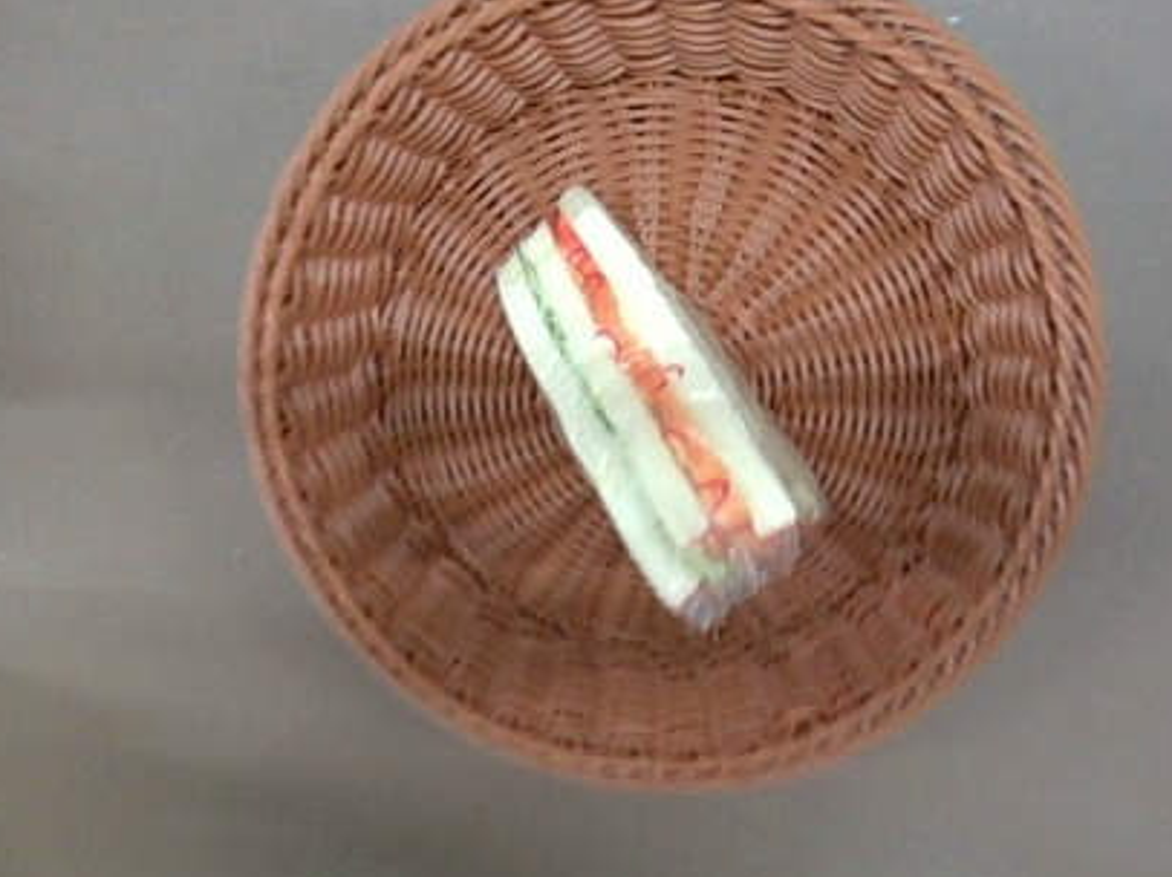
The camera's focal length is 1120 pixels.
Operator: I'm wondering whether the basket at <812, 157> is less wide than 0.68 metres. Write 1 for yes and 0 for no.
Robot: 1
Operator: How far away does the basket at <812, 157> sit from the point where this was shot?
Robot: Roughly 0.390 metres.
